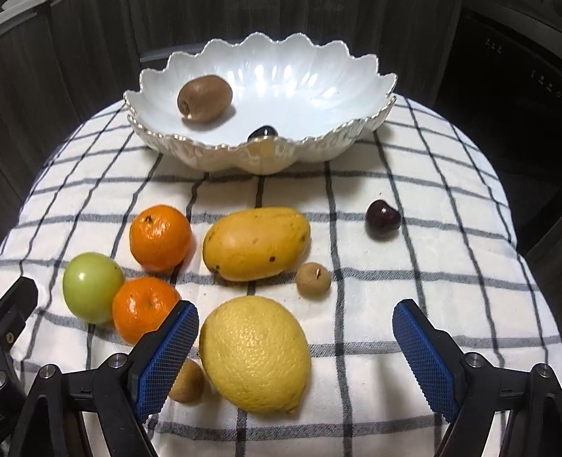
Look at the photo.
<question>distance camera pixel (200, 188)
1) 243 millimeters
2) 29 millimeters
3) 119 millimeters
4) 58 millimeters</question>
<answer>1</answer>
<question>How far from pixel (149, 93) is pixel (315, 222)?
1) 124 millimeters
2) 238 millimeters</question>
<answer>2</answer>
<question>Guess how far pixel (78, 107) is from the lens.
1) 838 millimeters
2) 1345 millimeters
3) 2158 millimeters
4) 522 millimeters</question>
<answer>1</answer>
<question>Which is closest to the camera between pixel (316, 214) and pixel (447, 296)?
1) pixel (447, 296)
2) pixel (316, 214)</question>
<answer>1</answer>
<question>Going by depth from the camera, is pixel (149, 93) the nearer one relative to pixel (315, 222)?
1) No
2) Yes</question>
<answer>1</answer>
